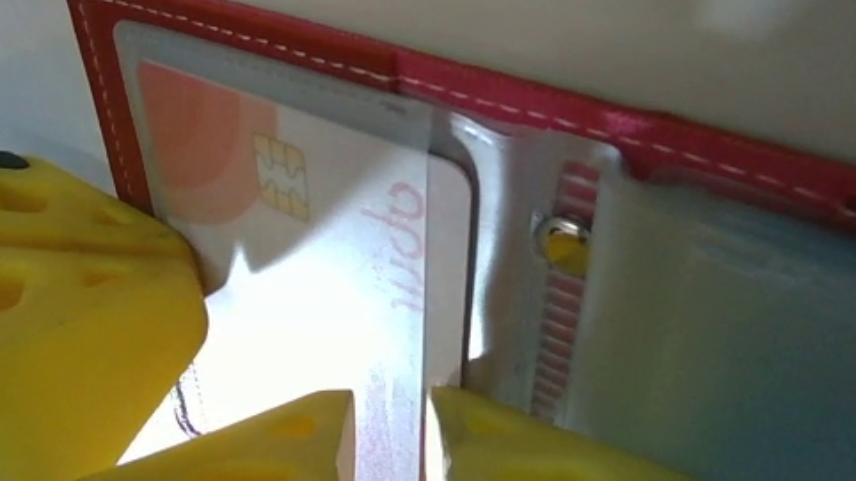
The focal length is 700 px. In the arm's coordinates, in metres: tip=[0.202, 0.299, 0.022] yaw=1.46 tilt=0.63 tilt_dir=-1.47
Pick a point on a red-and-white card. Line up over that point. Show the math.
Red-and-white card: at (350, 263)
Spot straight below the gripper: (411, 400)
Gap right in the image ≈ -0.010 m
Gap up in the image ≈ 0.020 m
Image right, in the arm's axes = (cos(yaw), sin(yaw)) = (cos(1.46), sin(1.46)) = (0.111, 0.994)
Image up, in the arm's axes = (-sin(yaw), cos(yaw)) = (-0.994, 0.111)
Move = gap right × image right + gap up × image up = -0.010 × (0.111, 0.994) + 0.020 × (-0.994, 0.111) = (-0.021, -0.008) m
Target = tip + move = (0.202, 0.299) + (-0.021, -0.008) = (0.181, 0.291) m
Distance to move = √((-0.021)² + (-0.008)²) = 0.022 m
Lined up to begin with (within 0.02 m)? 0.022 ≥ 0.02, so no
